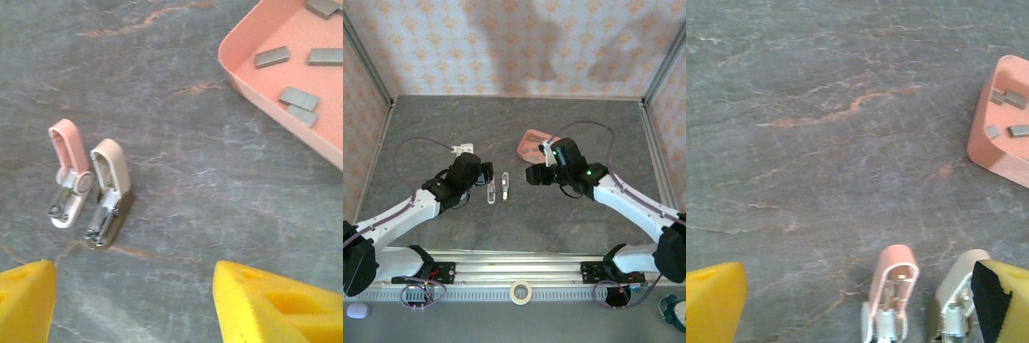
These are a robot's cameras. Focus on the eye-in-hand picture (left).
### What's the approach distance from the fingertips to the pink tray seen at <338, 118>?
It's 0.145 metres.

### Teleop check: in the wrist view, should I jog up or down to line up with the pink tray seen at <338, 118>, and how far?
Shift 0.013 metres up to line up.

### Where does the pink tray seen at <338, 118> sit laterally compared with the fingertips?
Roughly 0.161 metres right for the pink tray seen at <338, 118>.

